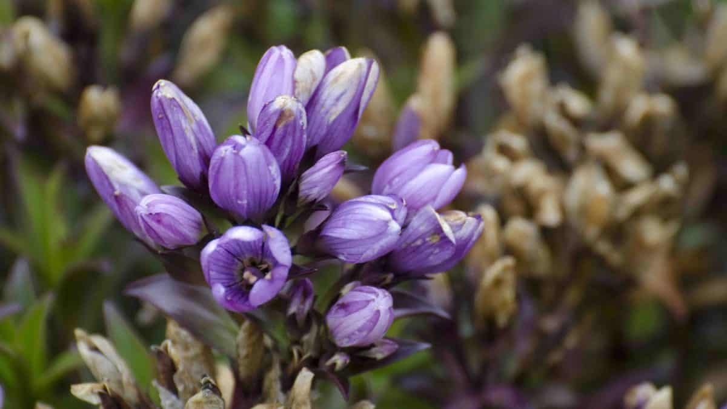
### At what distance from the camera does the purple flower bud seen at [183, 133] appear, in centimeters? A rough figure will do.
roughly 26 centimeters

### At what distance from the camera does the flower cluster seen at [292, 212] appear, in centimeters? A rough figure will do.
roughly 26 centimeters

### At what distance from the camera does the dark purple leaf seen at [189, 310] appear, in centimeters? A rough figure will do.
roughly 28 centimeters

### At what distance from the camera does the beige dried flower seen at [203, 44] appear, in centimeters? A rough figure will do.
roughly 40 centimeters

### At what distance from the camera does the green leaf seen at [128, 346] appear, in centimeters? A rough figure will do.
roughly 32 centimeters

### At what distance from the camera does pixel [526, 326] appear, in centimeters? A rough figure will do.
roughly 35 centimeters

